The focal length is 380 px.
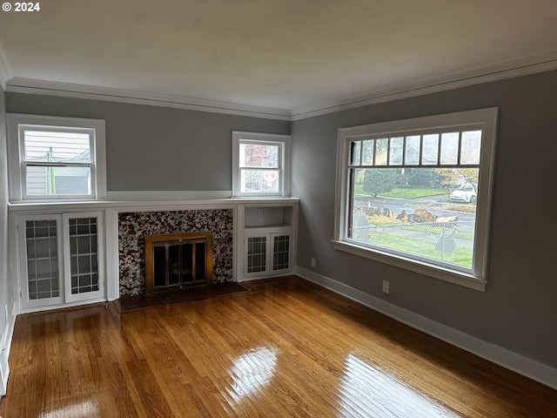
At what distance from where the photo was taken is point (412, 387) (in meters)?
2.76

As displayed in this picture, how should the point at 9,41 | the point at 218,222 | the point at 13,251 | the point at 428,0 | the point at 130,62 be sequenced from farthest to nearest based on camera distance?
the point at 218,222 > the point at 13,251 > the point at 130,62 > the point at 9,41 > the point at 428,0

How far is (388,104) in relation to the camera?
4.05 metres

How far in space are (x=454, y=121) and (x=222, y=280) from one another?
3459 millimetres

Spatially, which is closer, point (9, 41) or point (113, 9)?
point (113, 9)

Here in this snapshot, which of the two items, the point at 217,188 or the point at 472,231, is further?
the point at 217,188

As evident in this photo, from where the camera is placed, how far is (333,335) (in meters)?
3.62

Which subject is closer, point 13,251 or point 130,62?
point 130,62

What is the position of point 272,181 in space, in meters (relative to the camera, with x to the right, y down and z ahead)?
(-0.08, -0.41, 5.65)

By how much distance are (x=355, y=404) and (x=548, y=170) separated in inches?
86.0

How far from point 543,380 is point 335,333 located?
167 cm

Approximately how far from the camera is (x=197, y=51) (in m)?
2.85

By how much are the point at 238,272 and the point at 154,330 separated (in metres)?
1.75

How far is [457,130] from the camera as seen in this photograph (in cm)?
339

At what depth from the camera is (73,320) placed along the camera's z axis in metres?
3.87

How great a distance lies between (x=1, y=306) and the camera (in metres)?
2.90

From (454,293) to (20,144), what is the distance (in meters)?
4.59

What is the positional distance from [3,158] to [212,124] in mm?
2403

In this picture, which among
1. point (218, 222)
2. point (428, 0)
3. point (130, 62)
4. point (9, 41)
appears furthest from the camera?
point (218, 222)

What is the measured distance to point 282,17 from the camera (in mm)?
2189

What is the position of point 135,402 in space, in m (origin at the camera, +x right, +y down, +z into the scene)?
(-0.95, 1.29, 2.52)

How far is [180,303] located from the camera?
4.38 meters

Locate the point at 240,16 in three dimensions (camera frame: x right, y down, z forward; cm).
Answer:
(-22, -111, 217)
